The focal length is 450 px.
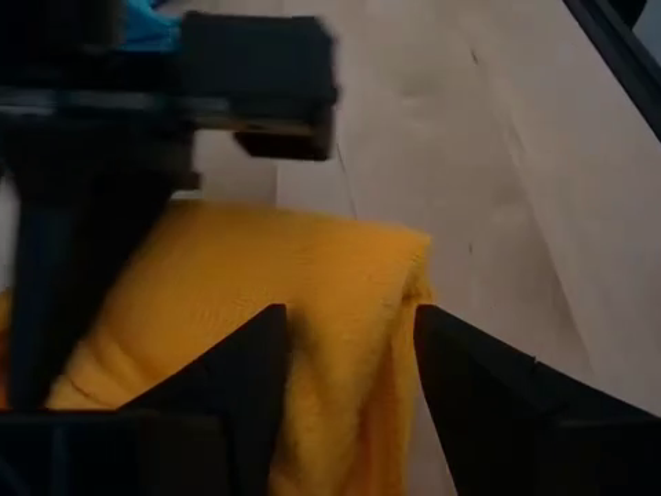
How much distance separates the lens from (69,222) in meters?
0.113

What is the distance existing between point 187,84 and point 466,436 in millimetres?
92

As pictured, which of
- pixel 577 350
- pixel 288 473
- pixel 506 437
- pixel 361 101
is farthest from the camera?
pixel 361 101

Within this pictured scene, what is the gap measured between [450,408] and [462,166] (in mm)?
116

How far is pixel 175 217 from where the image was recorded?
14.1cm

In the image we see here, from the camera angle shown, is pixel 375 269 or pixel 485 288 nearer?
pixel 375 269

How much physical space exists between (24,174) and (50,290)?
0.030 meters

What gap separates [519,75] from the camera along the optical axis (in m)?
0.211

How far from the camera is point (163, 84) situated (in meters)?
0.112

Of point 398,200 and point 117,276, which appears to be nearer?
point 117,276

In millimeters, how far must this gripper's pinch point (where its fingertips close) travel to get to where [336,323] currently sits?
6

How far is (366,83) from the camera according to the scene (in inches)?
8.43

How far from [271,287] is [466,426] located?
0.202ft

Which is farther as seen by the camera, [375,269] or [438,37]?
[438,37]

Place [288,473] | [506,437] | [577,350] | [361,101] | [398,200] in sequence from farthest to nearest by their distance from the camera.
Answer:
[361,101]
[398,200]
[577,350]
[288,473]
[506,437]

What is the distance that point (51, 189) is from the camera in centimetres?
11.1

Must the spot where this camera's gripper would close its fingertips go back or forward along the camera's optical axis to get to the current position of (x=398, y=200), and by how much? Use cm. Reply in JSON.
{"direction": "forward", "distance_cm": 6.1}

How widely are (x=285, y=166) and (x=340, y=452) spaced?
116 mm

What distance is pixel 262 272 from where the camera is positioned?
12.4 centimetres

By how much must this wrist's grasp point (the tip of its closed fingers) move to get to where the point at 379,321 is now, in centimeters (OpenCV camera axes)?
(0.5, -0.2, 0.1)

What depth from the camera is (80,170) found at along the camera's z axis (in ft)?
0.366

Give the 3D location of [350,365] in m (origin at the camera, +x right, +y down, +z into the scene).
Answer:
(0.005, 0.028, 0.107)

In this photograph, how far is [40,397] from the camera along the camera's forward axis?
0.118 metres

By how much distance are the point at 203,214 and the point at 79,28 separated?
58 mm

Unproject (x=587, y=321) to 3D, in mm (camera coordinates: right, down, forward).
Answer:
(79, 23, 138)

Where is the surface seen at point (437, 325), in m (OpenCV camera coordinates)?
(0.022, 0.016, 0.093)

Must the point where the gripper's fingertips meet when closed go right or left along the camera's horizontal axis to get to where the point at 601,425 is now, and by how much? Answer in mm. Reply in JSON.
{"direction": "right", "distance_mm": 23}
